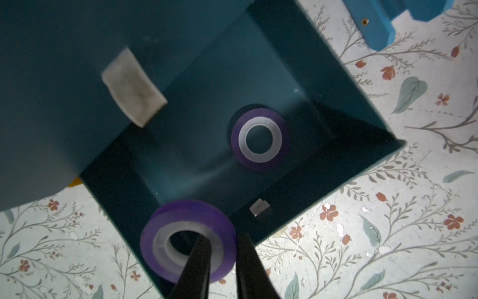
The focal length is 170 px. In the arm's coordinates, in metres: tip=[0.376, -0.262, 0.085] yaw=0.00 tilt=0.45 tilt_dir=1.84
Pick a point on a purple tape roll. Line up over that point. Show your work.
Purple tape roll: pixel (165, 223)
Where the gripper would land: (227, 242)
Offset right in the picture ≈ -0.030 m
Offset up in the picture ≈ 0.016 m
Picture right, in the arm's axes = (cos(yaw), sin(yaw)) = (cos(0.00), sin(0.00)) = (1.000, 0.000)
Picture up, in the arm's axes = (-sin(yaw), cos(yaw)) = (0.000, 1.000)
Move = offset right * picture right + offset up * picture up = -0.030 * (1.000, 0.000) + 0.016 * (0.000, 1.000) = (-0.030, 0.016) m
New position = tip + move = (0.376, -0.262) + (-0.030, 0.016) = (0.346, -0.246) m
Length of the move = sqrt((-0.030)^2 + 0.016^2) = 0.034 m
Lined up before the move (within 0.02 m)? 0.034 >= 0.02, so no
